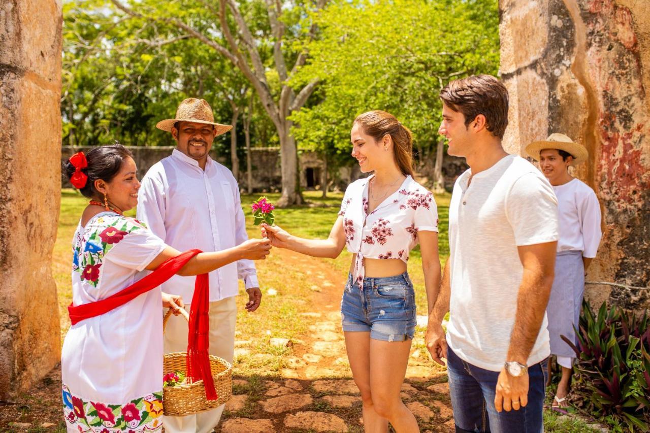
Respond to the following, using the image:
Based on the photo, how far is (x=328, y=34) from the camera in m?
14.8

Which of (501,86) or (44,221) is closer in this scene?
(501,86)

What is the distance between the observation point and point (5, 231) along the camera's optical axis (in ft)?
13.6

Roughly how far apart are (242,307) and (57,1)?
3.93 metres

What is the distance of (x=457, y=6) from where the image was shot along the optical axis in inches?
563

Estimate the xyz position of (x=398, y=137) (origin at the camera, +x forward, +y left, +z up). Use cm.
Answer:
(311, -41, 45)

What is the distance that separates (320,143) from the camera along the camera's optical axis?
17.6 m

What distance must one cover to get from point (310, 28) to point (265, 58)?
26.3ft

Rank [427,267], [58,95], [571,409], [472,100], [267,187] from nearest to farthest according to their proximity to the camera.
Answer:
1. [472,100]
2. [427,267]
3. [571,409]
4. [58,95]
5. [267,187]

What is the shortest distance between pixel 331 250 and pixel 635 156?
2591 mm

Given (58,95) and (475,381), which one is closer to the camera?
(475,381)

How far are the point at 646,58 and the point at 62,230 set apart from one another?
42.8 ft

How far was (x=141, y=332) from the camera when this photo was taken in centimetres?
255

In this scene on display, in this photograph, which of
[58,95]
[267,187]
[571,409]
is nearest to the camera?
[571,409]

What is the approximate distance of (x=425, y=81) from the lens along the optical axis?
38.5 ft

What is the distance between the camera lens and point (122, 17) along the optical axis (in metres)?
16.9

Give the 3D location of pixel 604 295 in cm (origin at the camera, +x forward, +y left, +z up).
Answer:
(442, -224, -64)

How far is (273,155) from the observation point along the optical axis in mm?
30000

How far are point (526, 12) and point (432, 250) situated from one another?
2.85 metres

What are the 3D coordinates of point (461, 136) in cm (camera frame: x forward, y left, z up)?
(228, -57, 33)

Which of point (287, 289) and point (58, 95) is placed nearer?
point (58, 95)

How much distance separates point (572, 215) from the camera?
13.5ft

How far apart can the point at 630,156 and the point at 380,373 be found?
9.17ft
